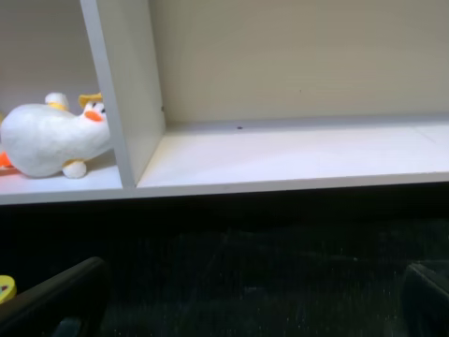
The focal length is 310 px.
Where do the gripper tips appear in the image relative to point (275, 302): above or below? Above.
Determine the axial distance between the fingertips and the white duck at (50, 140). 20.2 cm.
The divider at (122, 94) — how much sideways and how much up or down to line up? 12.6 cm left, 0.3 cm up.
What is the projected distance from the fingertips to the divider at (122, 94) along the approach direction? 20.6 cm.
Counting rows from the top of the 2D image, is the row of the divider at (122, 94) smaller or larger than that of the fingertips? Smaller.
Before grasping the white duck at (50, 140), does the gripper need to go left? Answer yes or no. Yes.
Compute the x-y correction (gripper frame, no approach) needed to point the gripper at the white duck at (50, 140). 20.6 cm left, 4.2 cm down.
